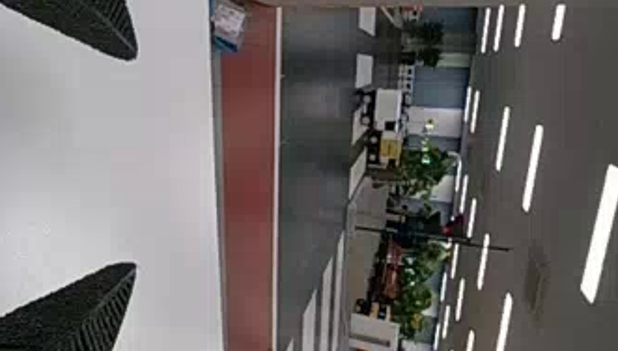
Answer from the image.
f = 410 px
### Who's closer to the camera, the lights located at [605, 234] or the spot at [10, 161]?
The spot at [10, 161] sits closer.

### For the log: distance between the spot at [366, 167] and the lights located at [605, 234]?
approx 5.08 m

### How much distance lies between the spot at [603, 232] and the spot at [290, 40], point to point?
Roughly 3.14 m.

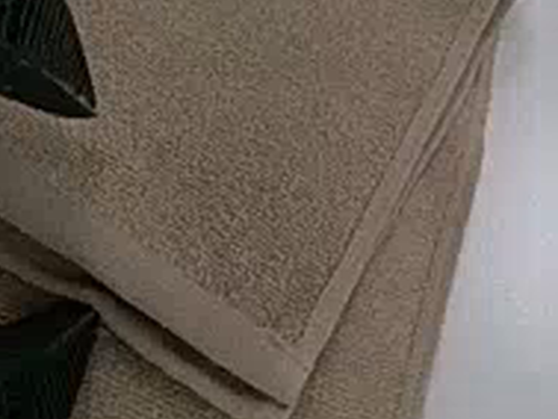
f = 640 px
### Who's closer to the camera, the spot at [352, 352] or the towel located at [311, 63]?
The spot at [352, 352] sits closer.

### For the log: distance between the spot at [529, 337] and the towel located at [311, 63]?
approx 0.14 m

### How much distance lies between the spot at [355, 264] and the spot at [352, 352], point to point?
Roughly 0.03 m.

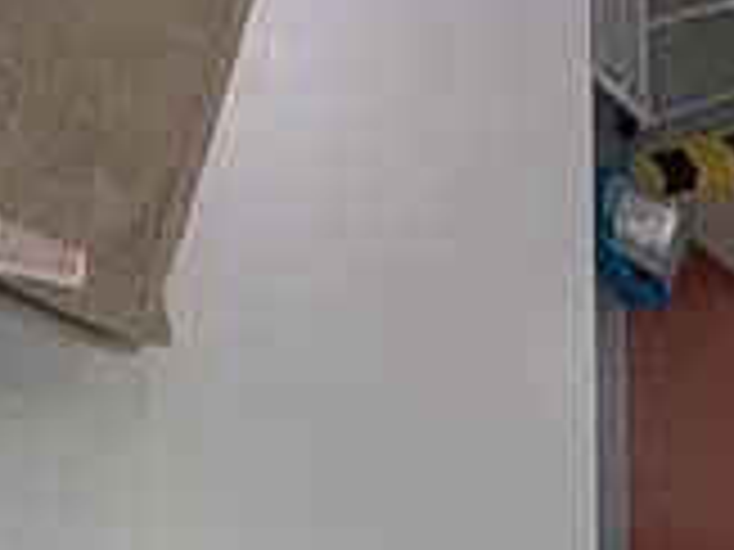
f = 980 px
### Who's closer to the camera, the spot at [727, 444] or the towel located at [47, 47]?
The towel located at [47, 47] sits closer.

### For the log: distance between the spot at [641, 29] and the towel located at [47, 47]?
approx 2.38 m

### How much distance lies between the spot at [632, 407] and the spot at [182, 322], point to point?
Roughly 2.06 m.

